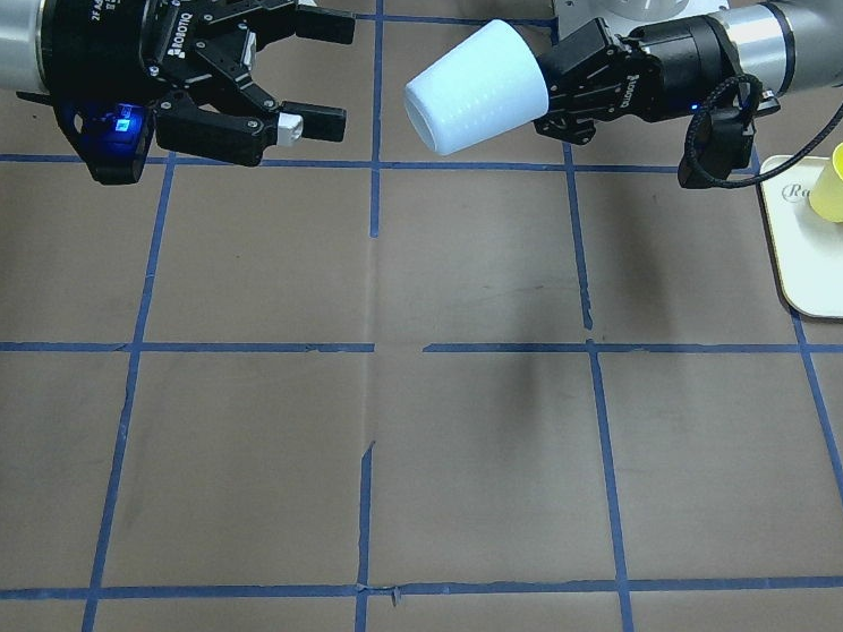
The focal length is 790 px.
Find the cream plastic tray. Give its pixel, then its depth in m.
(825, 270), 0.916 m
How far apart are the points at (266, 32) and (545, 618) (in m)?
0.572
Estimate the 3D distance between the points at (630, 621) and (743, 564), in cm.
12.7
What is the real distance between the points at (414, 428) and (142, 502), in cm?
27.2
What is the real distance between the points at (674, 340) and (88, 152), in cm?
62.9
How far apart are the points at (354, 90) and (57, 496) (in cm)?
57.6
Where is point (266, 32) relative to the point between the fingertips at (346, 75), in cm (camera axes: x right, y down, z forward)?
-5.3, -3.1, 1.5
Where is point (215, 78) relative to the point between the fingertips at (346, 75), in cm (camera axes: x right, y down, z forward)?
-7.2, 0.9, -3.7
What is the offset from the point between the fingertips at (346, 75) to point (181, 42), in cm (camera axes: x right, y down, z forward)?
-9.5, -1.4, -2.8
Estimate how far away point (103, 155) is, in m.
0.511
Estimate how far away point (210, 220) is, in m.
0.919
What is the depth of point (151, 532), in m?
0.749
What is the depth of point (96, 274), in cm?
87.8
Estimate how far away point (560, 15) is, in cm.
109.1
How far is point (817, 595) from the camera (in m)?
0.748
